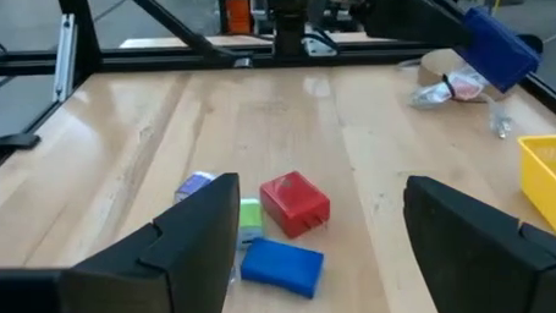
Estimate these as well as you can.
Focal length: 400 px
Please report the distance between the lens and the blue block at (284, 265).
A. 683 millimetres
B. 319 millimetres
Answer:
B
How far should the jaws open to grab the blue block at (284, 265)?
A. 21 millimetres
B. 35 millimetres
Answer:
B
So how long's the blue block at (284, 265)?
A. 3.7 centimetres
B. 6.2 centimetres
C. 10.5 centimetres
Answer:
B
